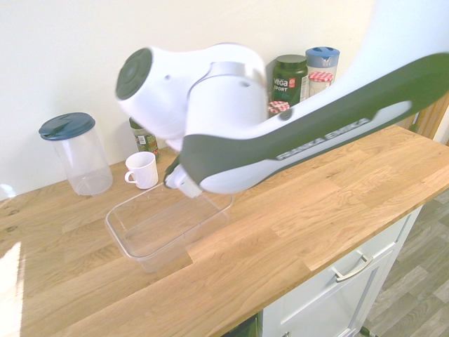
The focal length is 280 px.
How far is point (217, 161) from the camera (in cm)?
27.6
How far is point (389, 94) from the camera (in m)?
0.207
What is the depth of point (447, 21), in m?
0.188
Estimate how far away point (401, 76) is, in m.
0.201
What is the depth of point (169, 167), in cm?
46.5
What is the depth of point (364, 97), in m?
0.212
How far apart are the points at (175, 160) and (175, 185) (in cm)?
4.5
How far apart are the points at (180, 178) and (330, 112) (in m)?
0.302
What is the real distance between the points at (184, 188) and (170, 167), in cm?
5.1
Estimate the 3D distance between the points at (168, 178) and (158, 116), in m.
0.158
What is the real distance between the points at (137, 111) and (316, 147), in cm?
20.6
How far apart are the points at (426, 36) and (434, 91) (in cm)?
4.3
